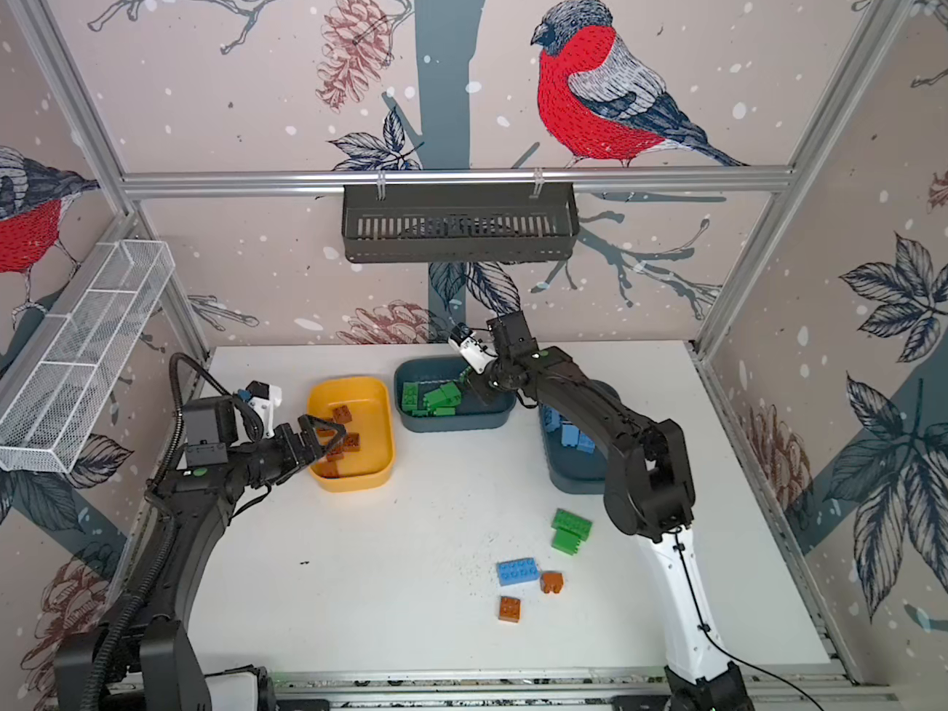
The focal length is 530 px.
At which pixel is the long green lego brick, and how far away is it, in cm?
(410, 389), 114.4 cm
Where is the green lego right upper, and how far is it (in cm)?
(570, 522), 94.2 cm
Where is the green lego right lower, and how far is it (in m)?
(564, 541), 0.926 m
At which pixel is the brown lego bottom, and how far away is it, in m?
(510, 608), 0.840 m
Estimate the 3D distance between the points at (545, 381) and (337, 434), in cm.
31.8
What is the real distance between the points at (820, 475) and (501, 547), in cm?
56.0
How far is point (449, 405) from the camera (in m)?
1.124
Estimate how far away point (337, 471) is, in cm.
101.7
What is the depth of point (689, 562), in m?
0.649
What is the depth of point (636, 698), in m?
0.767
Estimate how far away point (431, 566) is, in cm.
90.9
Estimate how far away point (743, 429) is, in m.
1.147
